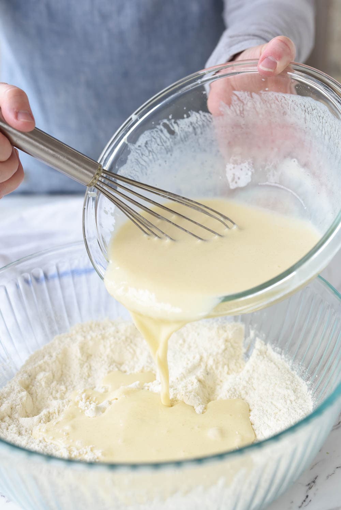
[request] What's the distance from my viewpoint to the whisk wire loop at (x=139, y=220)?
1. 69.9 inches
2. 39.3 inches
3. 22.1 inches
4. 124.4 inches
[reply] 3. 22.1 inches
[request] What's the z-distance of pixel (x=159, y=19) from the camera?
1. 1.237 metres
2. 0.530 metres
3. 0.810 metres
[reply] 3. 0.810 metres
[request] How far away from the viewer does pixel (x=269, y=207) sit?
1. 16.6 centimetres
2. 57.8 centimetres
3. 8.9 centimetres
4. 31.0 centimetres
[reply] 2. 57.8 centimetres
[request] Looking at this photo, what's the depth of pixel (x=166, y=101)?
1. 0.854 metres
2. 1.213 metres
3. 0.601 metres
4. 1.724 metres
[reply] 3. 0.601 metres
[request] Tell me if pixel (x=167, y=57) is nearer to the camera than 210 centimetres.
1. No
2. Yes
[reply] 2. Yes
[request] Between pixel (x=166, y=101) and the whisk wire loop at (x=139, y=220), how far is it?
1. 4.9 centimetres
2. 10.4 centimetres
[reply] 2. 10.4 centimetres
